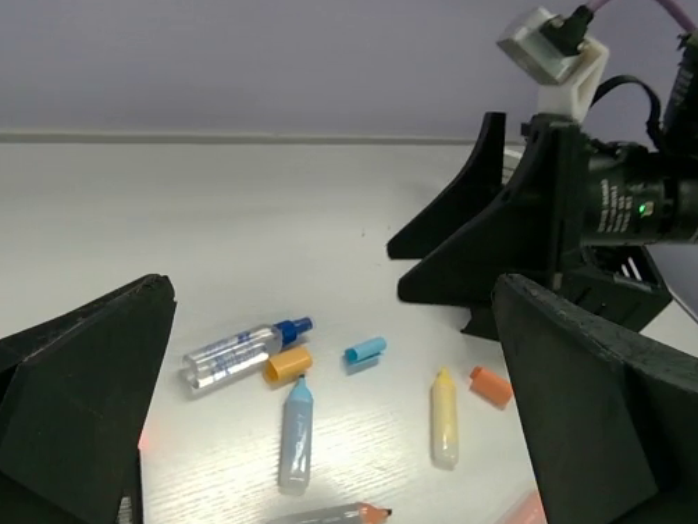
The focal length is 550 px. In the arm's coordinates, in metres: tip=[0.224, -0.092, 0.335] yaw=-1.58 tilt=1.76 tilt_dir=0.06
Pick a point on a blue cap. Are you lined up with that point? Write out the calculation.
Blue cap: at (369, 349)
Going straight down, the gripper lands: below the image
Error right in the image ≈ 0.118 m
Error up in the image ≈ 0.234 m
Image right, in the arm's axes = (cos(yaw), sin(yaw)) = (cos(-1.58), sin(-1.58)) = (-0.009, -1.000)
Image up, in the arm's axes = (-sin(yaw), cos(yaw)) = (1.000, -0.009)
Move = error right · image right + error up · image up = 0.118 · (-0.009, -1.000) + 0.234 · (1.000, -0.009) = (0.233, -0.120) m
Target = tip + move = (0.224, -0.092) + (0.233, -0.120) = (0.457, -0.212) m
Distance to move = √(0.233² + (-0.120)²) = 0.262 m
Lined up (within 0.02 m)? 0.262 ≥ 0.02, so no
